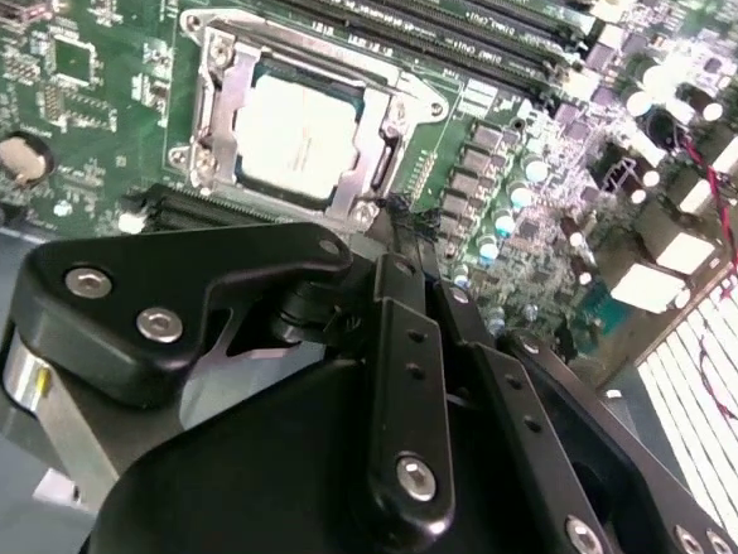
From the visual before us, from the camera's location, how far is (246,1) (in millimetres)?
170

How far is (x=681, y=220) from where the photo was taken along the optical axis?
18.8cm

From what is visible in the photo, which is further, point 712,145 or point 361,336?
point 712,145

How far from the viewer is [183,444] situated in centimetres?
6.1

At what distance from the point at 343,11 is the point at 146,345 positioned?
0.144 metres

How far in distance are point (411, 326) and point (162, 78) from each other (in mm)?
157

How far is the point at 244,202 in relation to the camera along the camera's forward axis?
8.65 inches

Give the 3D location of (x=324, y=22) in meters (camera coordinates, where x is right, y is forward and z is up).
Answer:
(-0.015, 0.171, 0.089)

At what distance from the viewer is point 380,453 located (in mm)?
63

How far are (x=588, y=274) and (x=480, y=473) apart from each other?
0.161 m

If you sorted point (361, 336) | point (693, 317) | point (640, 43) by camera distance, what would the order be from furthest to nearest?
point (693, 317), point (640, 43), point (361, 336)

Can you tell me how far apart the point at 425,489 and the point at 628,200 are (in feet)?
0.602

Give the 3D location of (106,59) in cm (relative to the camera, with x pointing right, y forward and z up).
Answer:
(-10.1, 18.8, 8.4)

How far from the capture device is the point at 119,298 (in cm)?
7.1

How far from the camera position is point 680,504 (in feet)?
0.281

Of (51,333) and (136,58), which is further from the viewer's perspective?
(136,58)

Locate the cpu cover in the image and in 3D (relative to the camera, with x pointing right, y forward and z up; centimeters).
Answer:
(218, 117), at (-5.8, 19.2, 6.2)

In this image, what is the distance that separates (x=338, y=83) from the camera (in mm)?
183
